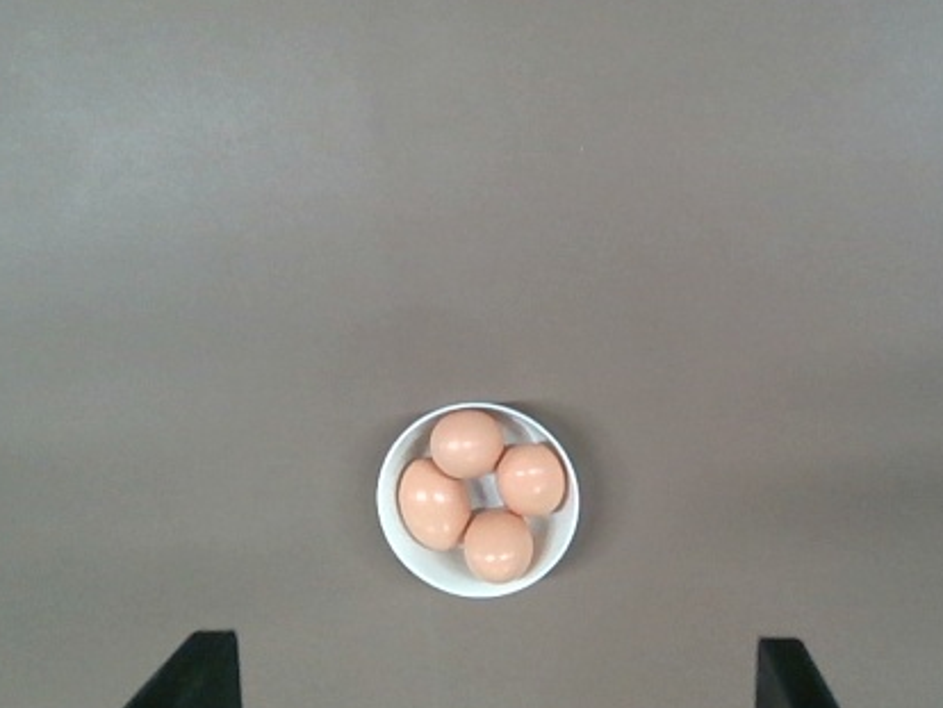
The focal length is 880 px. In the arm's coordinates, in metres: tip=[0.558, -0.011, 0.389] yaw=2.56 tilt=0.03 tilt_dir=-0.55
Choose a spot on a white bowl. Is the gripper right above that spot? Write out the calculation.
White bowl: at (445, 570)
Spot straight below the gripper: (561, 358)
Error right in the image ~ -0.070 m
Error up in the image ~ -0.124 m
Image right, in the arm's axes = (cos(yaw), sin(yaw)) = (cos(2.56), sin(2.56)) = (-0.836, 0.549)
Image up, in the arm's axes = (-sin(yaw), cos(yaw)) = (-0.549, -0.836)
Move = error right * image right + error up * image up = -0.070 * (-0.836, 0.549) + (-0.124) * (-0.549, -0.836) = (0.127, 0.065) m
Target = tip + move = (0.558, -0.011) + (0.127, 0.065) = (0.685, 0.054) m
Length of the move = sqrt(0.127**2 + 0.065**2) = 0.143 m
Lined up (within 0.02 m)? 0.143 >= 0.02, so no
